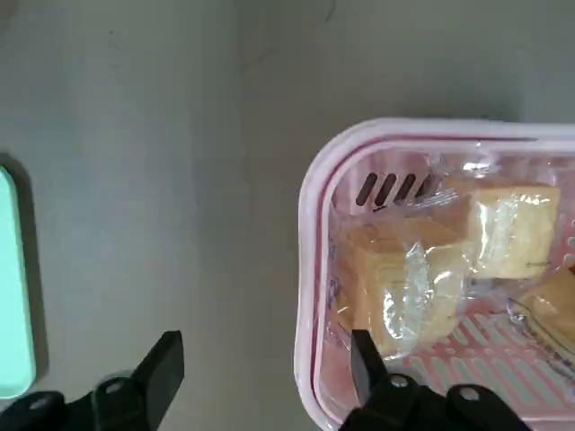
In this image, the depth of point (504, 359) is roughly 27.3 centimetres.
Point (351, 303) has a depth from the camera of 22.5 centimetres.
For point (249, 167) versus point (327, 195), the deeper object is point (249, 167).
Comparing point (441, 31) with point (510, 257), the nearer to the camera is point (510, 257).
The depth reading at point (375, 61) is 30.0 centimetres.
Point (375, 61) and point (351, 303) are 20.9 centimetres apart.
